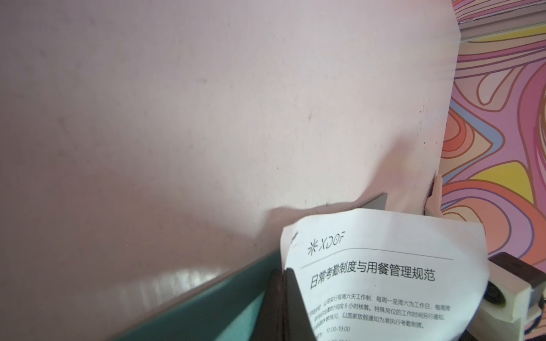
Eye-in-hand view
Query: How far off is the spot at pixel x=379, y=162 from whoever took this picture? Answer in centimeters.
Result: 17.6
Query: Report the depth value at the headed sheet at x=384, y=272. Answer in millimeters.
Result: 147
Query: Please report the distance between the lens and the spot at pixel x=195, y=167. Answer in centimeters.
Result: 6.2
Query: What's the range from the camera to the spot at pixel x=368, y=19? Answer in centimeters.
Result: 12.4
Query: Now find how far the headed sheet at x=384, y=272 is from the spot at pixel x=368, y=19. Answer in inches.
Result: 6.4
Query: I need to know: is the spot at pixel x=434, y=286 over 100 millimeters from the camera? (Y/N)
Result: Y
